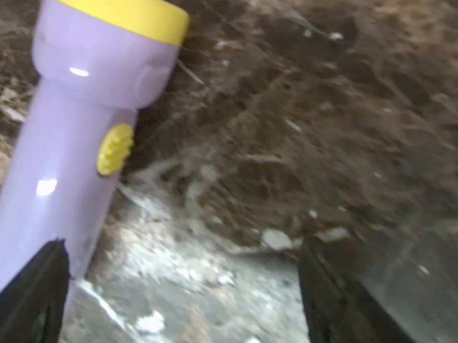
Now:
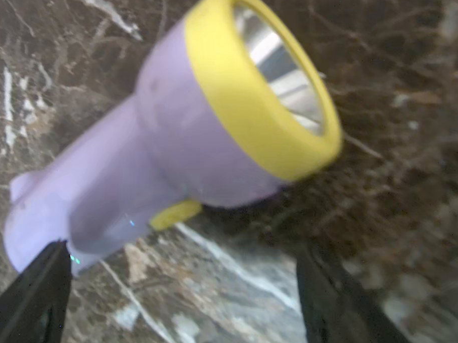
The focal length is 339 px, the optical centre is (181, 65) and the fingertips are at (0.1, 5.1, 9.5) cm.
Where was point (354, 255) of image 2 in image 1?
[175, 152]
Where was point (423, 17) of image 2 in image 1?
out of view
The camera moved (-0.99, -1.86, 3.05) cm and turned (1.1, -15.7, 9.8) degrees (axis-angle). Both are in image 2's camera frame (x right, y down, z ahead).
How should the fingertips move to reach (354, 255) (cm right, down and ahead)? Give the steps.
Match in image 1: (175, 152)
Lens distortion: small
Without the rotation = (175, 152) rotated by (-1.1, 15.7, -9.8) degrees = (286, 154)
Shift in y = 154 - 255 = -101 px
Pixels from centre = 154 - 65 = 89 px
Depth = (focal length * move down - pixels from centre * move ahead) / shift = (339 * (-1.86) - 89 * 3.05) / (-101) = (-630.54 - 271.45) / (-101) = -901.99 / (-101) = 8.9 cm
Right of the camera: about 4.6 cm
Down from the camera: about 4.7 cm
Offset = (right, down, depth) - fingertips = (4.6, 4.7, 8.9) - (0.1, 5.1, 9.5) = (4.5, -0.4, -0.6) cm
Is that point where the fingertips would close? maybe
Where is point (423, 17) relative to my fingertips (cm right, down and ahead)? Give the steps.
Match in image 1: out of view, so can't triangulate
Estimated depth: about 8.6 cm
Right of the camera = (x - centre x) * depth / focal length = (423 - 181) * 8.6 / 339 = 6.1 cm
Down from the camera = (y - centre y) * depth / focal length = (17 - 65) * 8.6 / 339 = -1.2 cm
Offset = (right, down, depth) - fingertips = (6.1, -1.2, 8.6) - (0.1, 5.1, 9.5) = (6.0, -6.3, -0.9) cm
Is that point where the fingertips would close? no
